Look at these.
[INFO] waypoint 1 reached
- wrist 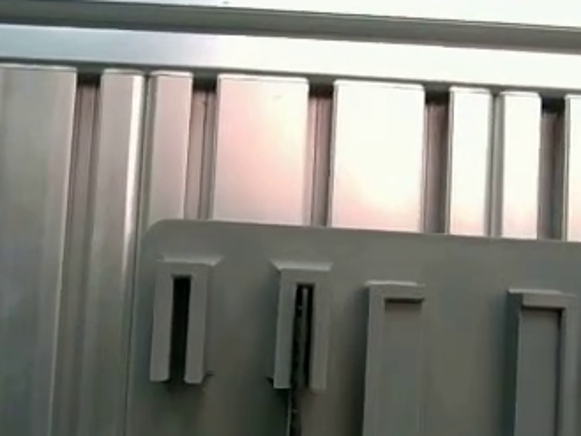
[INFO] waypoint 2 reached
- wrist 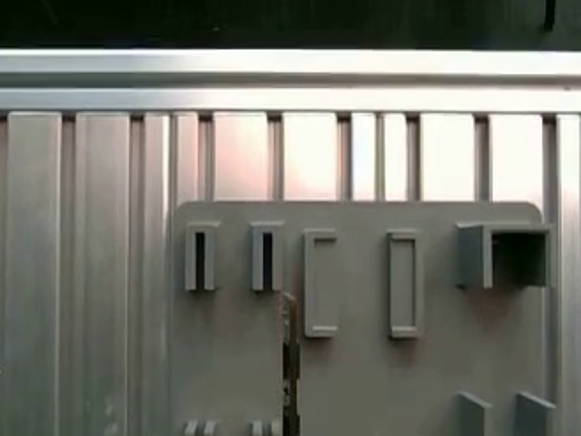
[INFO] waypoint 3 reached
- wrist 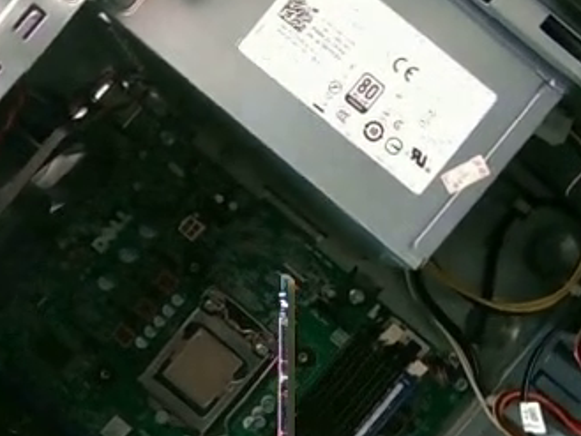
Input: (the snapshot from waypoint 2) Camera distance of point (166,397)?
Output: 38.9 cm
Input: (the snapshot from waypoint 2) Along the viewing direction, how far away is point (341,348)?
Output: 39.1 cm
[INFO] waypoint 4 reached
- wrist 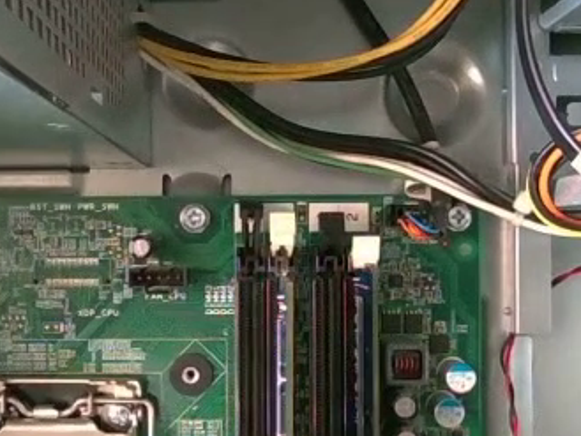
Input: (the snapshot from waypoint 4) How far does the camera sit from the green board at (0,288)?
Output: 18.9 cm
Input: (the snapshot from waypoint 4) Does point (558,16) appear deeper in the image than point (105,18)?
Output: Yes
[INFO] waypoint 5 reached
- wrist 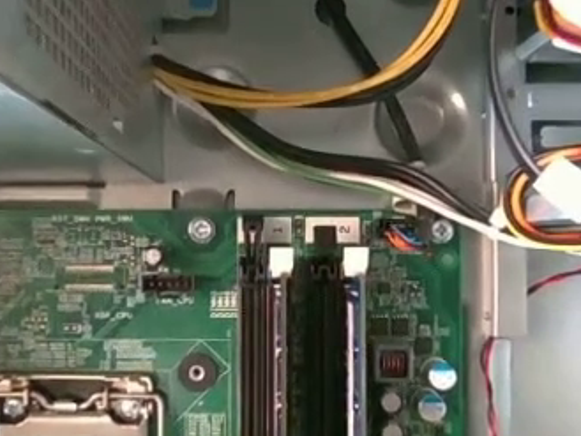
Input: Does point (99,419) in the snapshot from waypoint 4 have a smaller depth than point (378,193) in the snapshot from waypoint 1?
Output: Yes
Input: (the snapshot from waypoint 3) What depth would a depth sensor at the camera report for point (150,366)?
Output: 36.3 cm
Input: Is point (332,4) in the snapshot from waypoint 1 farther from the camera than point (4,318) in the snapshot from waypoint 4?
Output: Yes
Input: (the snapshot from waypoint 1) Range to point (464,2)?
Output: 24.6 cm
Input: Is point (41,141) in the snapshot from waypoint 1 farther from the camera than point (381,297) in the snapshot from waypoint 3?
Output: No
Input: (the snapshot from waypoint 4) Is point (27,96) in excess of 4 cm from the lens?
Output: Yes
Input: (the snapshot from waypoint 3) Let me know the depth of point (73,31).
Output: 23.1 cm
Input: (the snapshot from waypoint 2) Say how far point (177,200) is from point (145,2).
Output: 93.5 cm
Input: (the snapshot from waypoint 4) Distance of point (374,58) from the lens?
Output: 16.7 cm
